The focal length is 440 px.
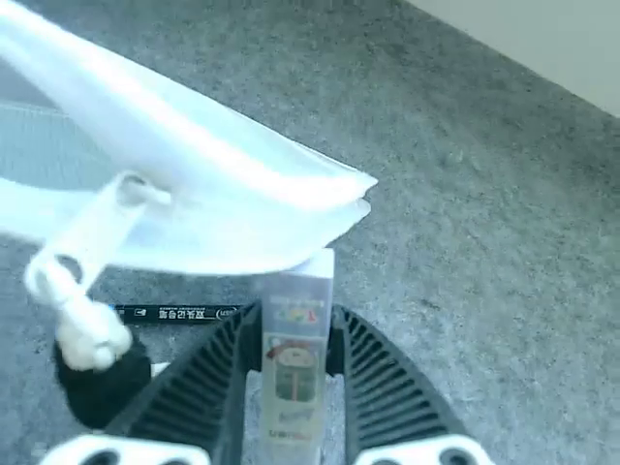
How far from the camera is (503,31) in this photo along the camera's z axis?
0.38 metres

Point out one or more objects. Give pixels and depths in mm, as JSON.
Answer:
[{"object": "white block", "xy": [290, 379], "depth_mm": 119}]

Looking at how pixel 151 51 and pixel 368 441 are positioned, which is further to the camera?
pixel 151 51

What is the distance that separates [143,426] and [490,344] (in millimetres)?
226

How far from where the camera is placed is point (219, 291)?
257 mm

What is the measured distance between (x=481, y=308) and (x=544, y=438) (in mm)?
76

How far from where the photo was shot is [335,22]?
385mm

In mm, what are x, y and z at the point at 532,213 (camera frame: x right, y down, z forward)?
(148, -14, 308)

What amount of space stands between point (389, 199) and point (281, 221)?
0.20m

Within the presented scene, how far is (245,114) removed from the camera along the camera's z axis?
0.32 metres

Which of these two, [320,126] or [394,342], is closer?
[394,342]

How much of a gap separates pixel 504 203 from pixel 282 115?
173 millimetres

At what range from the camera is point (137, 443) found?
73mm

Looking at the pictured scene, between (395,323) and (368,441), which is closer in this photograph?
(368,441)

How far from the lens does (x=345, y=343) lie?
0.11 meters

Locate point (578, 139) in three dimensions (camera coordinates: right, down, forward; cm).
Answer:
(20.4, -7.5, 34.9)

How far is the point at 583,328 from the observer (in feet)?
0.89

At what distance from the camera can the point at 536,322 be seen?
269mm
